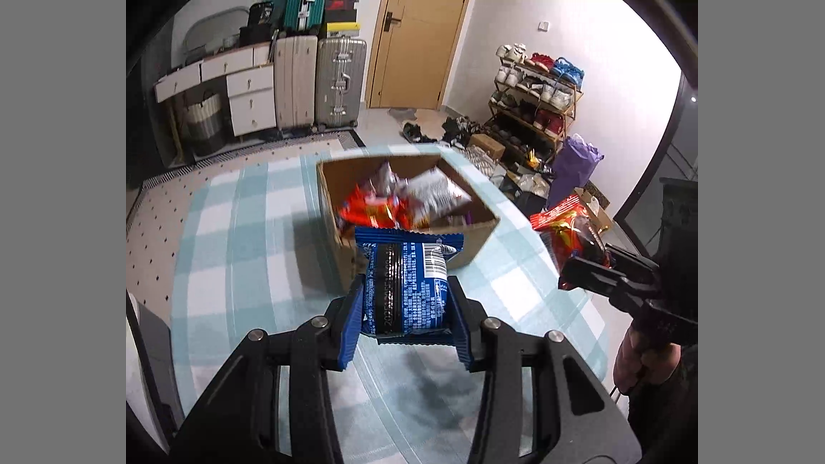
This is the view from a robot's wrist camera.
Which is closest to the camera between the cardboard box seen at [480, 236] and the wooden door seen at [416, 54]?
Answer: The cardboard box.
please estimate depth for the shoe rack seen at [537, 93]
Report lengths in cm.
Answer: Roughly 111.1 centimeters.
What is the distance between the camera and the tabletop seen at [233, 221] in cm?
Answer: Roughly 29.8 centimeters.
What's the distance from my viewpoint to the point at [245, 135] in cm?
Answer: Roughly 126.2 centimeters.
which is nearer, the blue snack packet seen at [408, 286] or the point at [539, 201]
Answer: The blue snack packet seen at [408, 286].
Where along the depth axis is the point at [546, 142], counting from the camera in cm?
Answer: Roughly 138.0 centimeters.
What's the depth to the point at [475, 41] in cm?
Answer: Roughly 165.5 centimeters.
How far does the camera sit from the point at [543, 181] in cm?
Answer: Roughly 100.0 centimeters.
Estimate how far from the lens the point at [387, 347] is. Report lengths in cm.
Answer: Roughly 22.8 centimeters.
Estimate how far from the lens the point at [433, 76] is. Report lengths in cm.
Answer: Roughly 205.5 centimeters.
